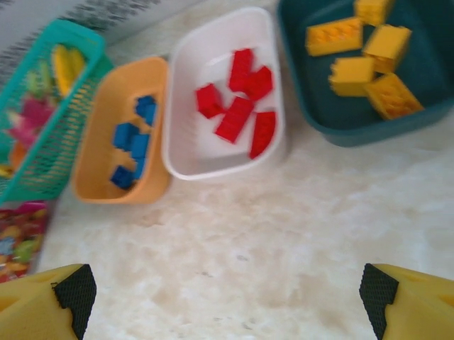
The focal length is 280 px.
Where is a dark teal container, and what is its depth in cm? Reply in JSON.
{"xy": [347, 122], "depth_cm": 33.5}
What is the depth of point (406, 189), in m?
0.288
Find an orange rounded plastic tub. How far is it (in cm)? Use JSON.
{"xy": [136, 79], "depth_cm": 50.5}
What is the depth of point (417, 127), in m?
0.284
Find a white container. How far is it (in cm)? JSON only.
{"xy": [196, 155], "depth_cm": 42.2}
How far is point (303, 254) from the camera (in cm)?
31.4
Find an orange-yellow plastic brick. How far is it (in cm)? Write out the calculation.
Pixel: (339, 35)
Endpoints: (305, 41), (361, 32)
Span in the image = sqrt((361 - 305)^2 + (41 - 32)^2) = 57 px
Actual span ≈ 6.8 cm
Distance = focal length * actual span / span in the image = 280 * 6.8 / 57 = 33.4 cm
